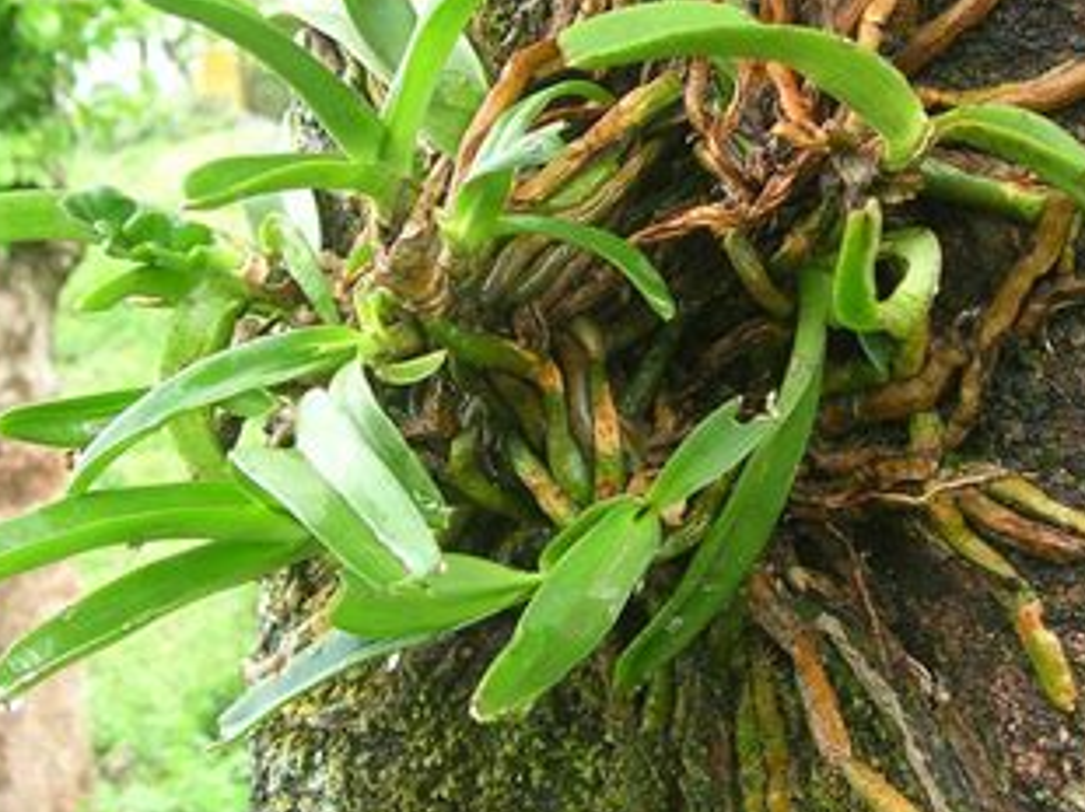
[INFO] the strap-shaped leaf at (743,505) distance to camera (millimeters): 913
